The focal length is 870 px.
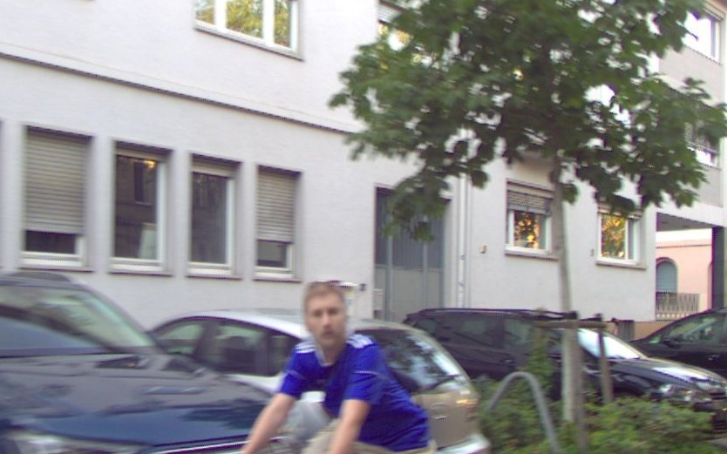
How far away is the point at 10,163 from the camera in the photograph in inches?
396

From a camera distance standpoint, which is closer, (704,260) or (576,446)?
(576,446)

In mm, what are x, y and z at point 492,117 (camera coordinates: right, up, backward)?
(1253, 1066, -9431)

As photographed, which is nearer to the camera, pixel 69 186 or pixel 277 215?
pixel 69 186

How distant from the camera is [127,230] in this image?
589 inches

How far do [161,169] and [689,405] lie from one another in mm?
7175

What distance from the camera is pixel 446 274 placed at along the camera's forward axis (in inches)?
688

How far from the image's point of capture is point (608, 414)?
774 centimetres

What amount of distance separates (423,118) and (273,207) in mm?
5453

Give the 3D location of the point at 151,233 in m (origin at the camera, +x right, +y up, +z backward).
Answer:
(-3.02, -0.06, -12.05)

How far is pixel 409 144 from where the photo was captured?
760cm

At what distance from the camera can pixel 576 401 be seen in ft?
28.4

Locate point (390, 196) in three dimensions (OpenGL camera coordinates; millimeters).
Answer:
(230, 278, -8763)

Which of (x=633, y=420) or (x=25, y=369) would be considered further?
(x=633, y=420)

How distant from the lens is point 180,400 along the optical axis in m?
3.95

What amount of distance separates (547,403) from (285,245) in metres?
6.02

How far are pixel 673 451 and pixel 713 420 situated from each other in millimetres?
827

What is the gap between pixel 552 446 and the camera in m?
8.16

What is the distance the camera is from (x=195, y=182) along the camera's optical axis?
1390 cm

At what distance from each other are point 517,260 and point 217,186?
7806mm

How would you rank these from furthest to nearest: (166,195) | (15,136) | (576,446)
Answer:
(166,195), (15,136), (576,446)

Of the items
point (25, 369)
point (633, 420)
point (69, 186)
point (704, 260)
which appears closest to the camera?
point (25, 369)

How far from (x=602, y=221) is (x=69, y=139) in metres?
17.7
